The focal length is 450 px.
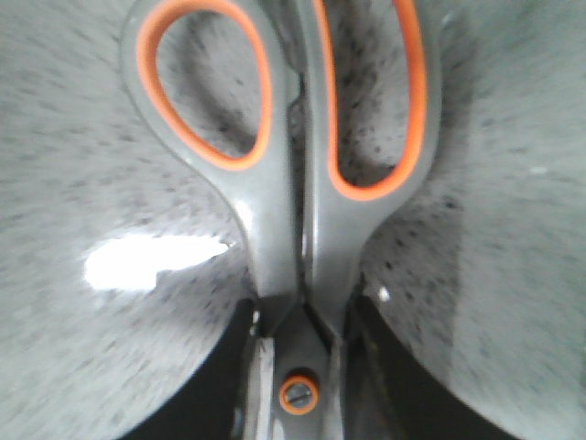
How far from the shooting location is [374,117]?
0.446ft

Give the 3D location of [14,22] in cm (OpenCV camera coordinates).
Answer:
(-8.5, -5.6, 13.6)

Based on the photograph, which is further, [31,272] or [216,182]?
[31,272]

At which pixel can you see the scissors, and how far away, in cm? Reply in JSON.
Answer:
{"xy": [294, 173], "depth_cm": 11.4}

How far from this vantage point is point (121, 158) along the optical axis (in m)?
0.14

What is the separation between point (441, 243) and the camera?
144 millimetres

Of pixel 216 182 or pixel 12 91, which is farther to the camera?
pixel 12 91

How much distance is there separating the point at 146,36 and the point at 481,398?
0.15 metres

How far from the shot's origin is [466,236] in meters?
0.14

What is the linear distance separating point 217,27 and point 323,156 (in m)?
0.06

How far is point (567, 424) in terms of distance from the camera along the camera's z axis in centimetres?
15.0

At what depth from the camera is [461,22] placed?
0.14m

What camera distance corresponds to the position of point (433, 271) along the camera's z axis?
0.475ft

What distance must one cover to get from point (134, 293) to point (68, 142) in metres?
0.05

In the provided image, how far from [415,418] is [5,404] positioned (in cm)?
14.4

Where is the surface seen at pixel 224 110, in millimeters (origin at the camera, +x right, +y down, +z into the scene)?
(-22, -30, 137)

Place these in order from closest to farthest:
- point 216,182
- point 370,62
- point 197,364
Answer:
point 197,364
point 216,182
point 370,62

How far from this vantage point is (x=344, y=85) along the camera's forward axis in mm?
135
